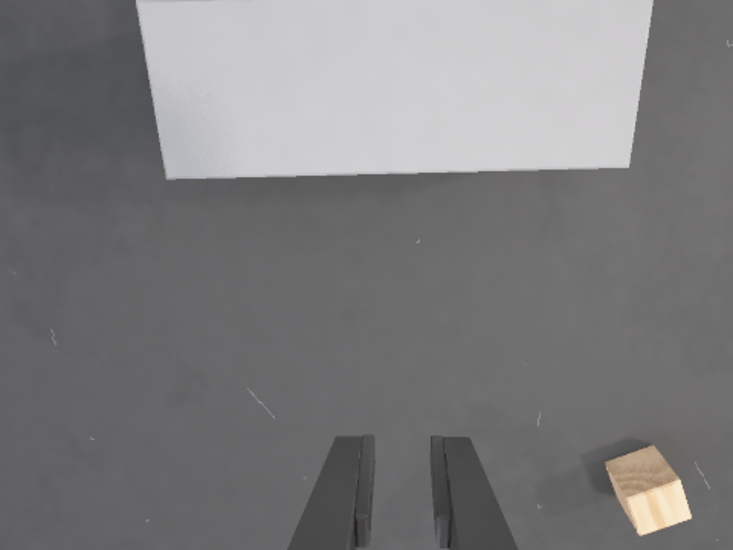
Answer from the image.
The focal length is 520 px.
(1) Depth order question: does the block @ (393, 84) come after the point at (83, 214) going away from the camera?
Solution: no
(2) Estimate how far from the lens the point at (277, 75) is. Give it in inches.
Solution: Roughly 5.9 inches.
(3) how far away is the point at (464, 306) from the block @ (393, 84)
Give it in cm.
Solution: Approximately 11.0 centimeters.
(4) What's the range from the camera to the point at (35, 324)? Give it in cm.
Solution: The camera is 23.5 centimeters from the point at (35, 324).
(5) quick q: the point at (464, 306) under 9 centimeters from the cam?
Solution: no
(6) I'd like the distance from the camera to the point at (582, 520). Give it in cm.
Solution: 27.4 centimeters, roughly.
